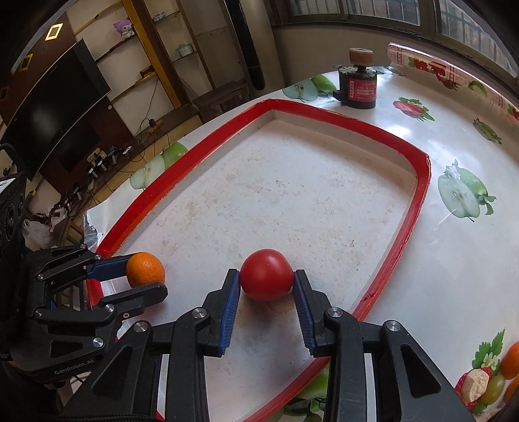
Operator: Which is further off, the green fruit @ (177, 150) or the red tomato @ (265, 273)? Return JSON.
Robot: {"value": "green fruit"}
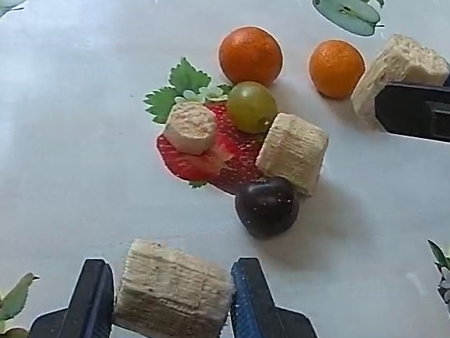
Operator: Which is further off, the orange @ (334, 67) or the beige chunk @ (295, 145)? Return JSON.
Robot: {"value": "orange"}
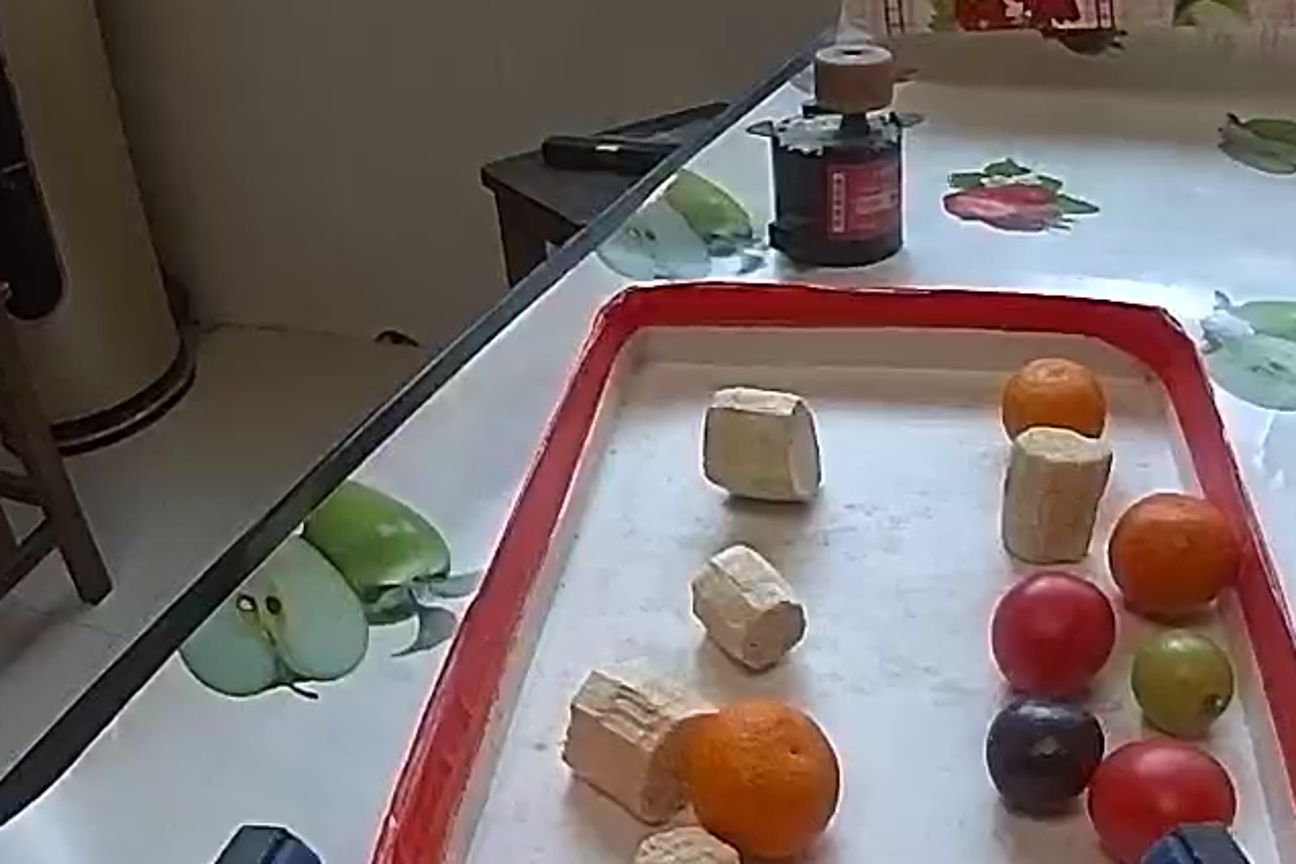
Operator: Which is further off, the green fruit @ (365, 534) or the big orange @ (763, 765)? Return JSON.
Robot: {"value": "green fruit"}
